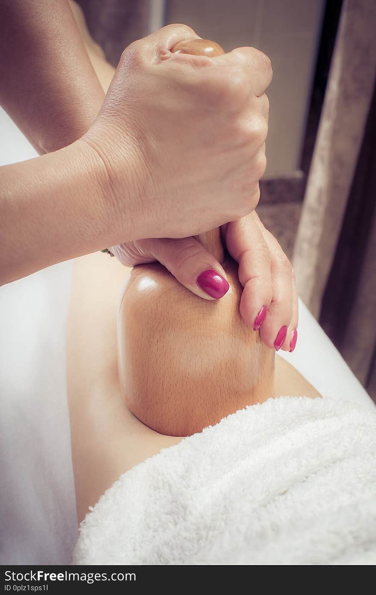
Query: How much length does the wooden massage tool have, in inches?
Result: 7.1 inches
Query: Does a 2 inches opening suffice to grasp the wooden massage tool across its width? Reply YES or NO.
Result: NO
